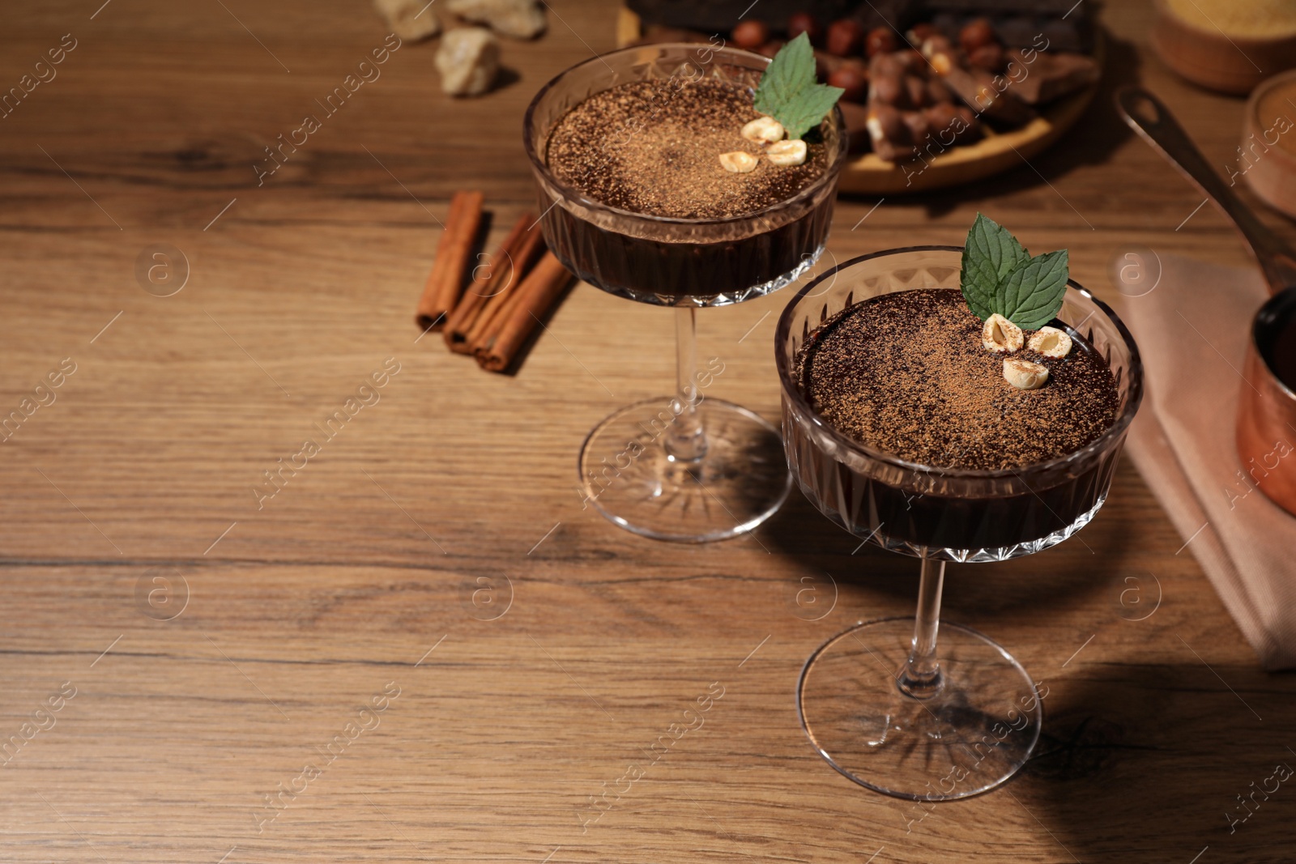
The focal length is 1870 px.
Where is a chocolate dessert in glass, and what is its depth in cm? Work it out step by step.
Location: (941, 492)
Edges: (915, 798), (962, 248)
Size in pixels = sqrt((962 - 915)**2 + (798 - 248)**2) = 552 px
True size ~ 15.1 cm
Depth = focal length * true size / size in pixels = 1870 * 15.1 / 552 = 51.2 cm
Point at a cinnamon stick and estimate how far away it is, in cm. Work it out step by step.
Location: (450, 261)
Edges: (428, 329), (472, 192)
Size in pixels = sqrt((472 - 428)**2 + (329 - 192)**2) = 144 px
True size ~ 5.4 cm
Depth = focal length * true size / size in pixels = 1870 * 5.4 / 144 = 70.1 cm
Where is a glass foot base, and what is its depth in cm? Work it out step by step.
Location: (917, 727)
Edges: (797, 693), (1038, 732)
Size in pixels = sqrt((1038 - 797)**2 + (732 - 693)**2) = 244 px
True size ~ 7.4 cm
Depth = focal length * true size / size in pixels = 1870 * 7.4 / 244 = 56.7 cm
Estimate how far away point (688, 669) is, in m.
0.575
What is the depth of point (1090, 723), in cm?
55.7
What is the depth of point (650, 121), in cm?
59.7
